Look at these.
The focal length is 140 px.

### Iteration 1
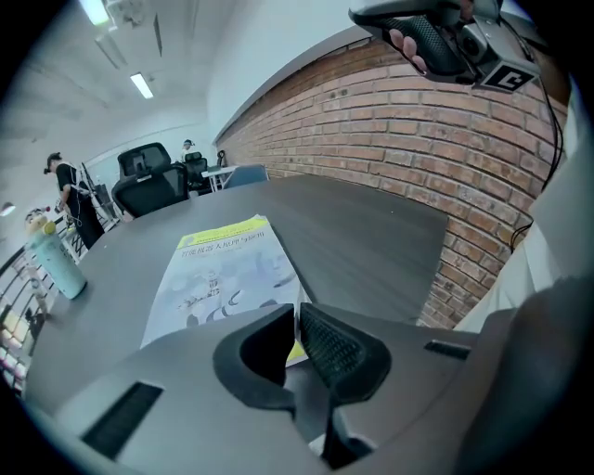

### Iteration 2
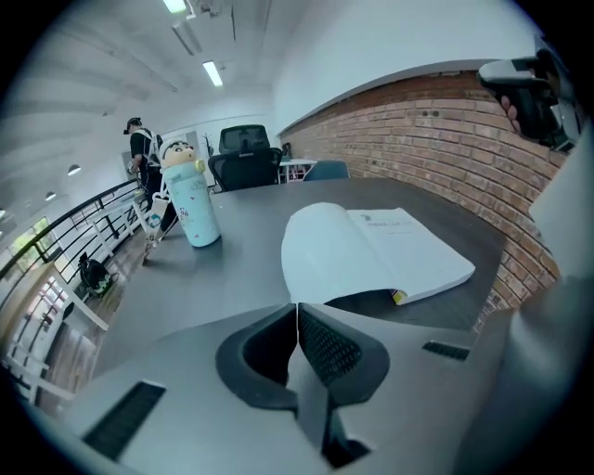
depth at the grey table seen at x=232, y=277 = 21.1cm
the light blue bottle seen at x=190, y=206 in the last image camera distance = 23.6cm
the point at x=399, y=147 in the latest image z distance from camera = 75.8cm
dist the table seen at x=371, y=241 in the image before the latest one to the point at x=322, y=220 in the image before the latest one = 12.5cm
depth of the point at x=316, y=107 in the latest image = 139.2cm
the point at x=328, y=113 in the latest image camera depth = 143.9cm
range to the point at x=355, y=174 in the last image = 130.1cm
